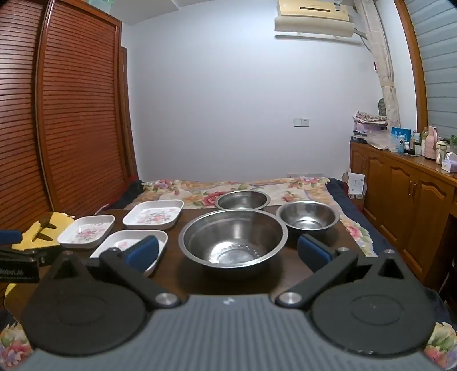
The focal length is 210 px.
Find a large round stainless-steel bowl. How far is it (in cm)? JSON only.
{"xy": [233, 238], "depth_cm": 40.6}
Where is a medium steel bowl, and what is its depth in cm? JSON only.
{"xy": [307, 218], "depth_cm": 45.6}
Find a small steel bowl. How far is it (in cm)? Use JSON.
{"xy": [243, 199], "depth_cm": 54.9}
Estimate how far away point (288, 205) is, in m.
0.464
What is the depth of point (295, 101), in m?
2.071
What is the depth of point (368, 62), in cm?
176.4
